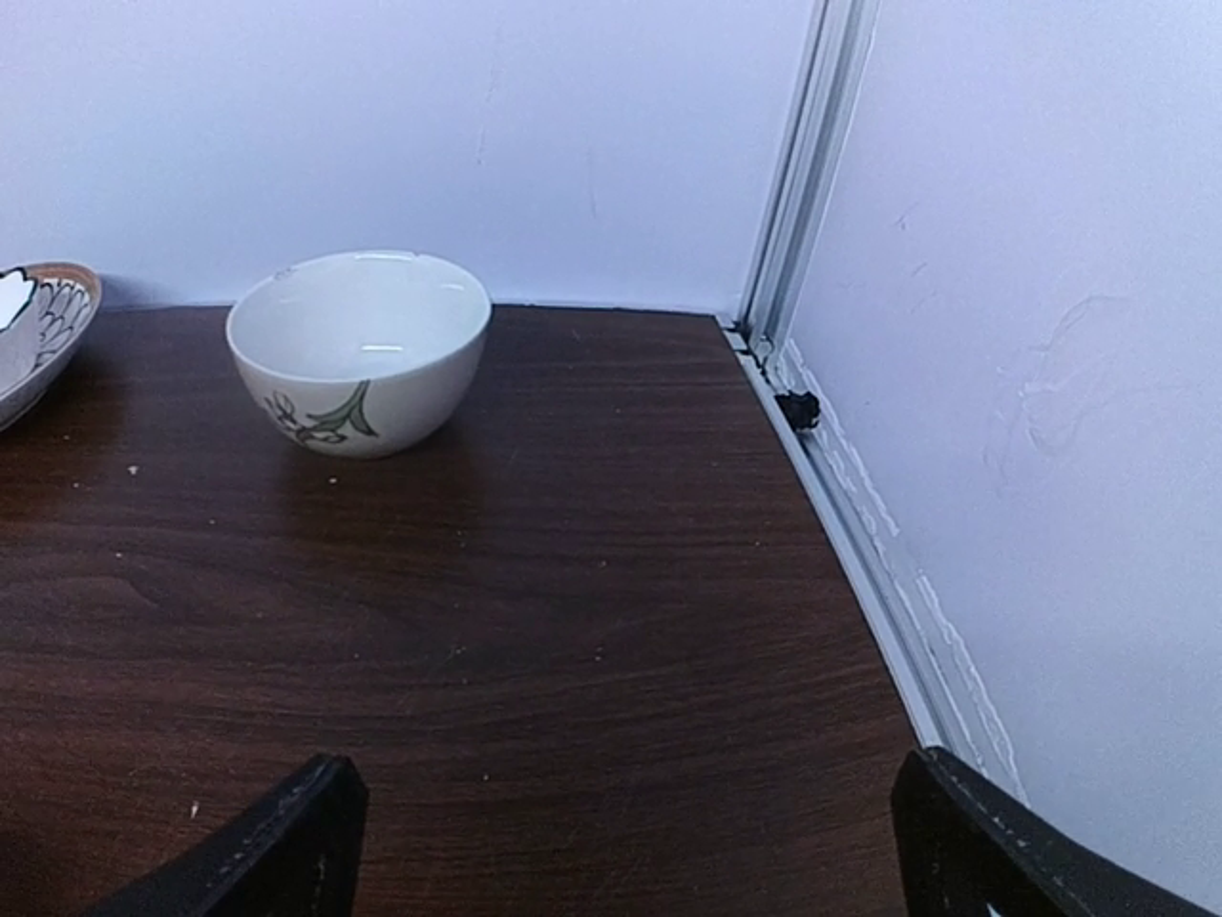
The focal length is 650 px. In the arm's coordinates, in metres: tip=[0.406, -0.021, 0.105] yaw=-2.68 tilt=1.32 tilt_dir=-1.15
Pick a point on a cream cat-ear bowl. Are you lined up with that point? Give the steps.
Cream cat-ear bowl: pixel (62, 319)
Where the gripper would land if it went straight down: (587, 913)
Gap right in the image ≈ -0.327 m
Gap up in the image ≈ 0.231 m
Image right, in the arm's axes = (cos(yaw), sin(yaw)) = (cos(-2.68), sin(-2.68)) = (-0.895, -0.445)
Image up, in the arm's axes = (-sin(yaw), cos(yaw)) = (0.445, -0.895)
Move = gap right * image right + gap up * image up = -0.327 * (-0.895, -0.445) + 0.231 * (0.445, -0.895) = (0.395, -0.061) m
New position = tip + move = (0.406, -0.021) + (0.395, -0.061) = (0.801, -0.082) m
Distance to move = sqrt(0.395^2 + (-0.061)^2) = 0.400 m
Lined up (within 0.02 m)? 0.400 >= 0.02, so no
